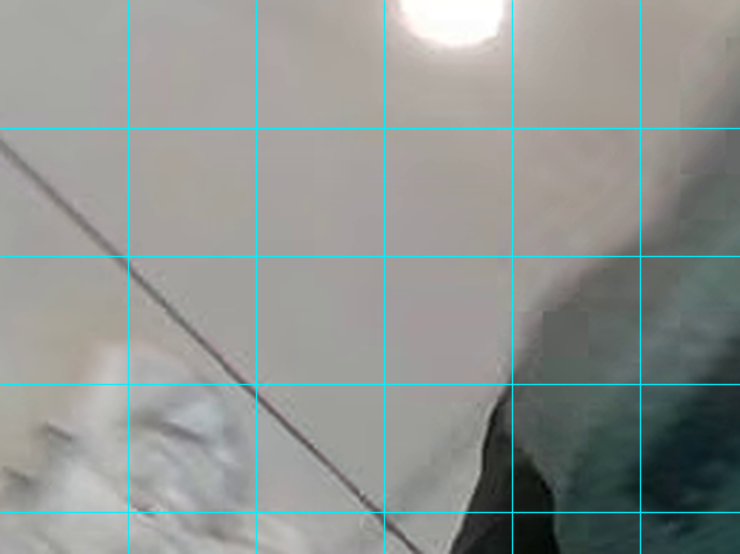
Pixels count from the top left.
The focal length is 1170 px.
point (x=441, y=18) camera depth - 728 mm
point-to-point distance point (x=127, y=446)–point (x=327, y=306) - 148 mm
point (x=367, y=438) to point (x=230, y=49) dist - 263 mm
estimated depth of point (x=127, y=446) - 725 mm
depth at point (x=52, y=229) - 763 mm
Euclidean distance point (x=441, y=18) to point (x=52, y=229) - 283 mm
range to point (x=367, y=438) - 738 mm
